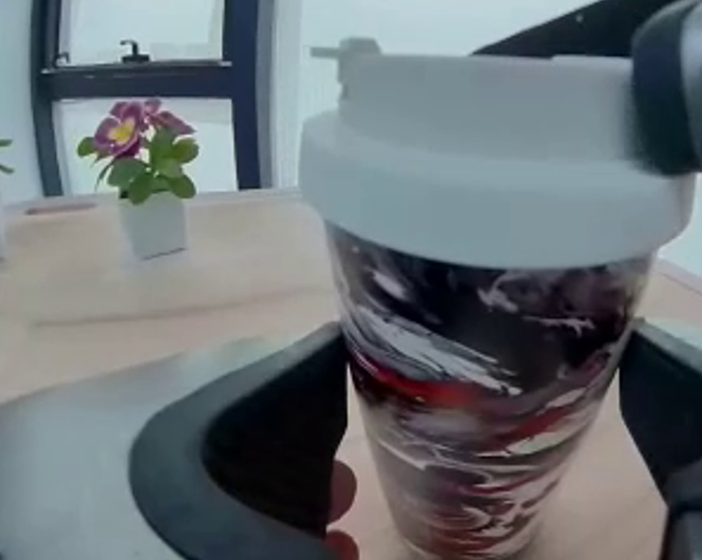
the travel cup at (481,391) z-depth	8.1 cm.
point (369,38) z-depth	82.5 cm.
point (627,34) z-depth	8.4 cm.
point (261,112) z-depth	92.9 cm.
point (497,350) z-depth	7.1 cm.
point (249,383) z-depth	9.3 cm.
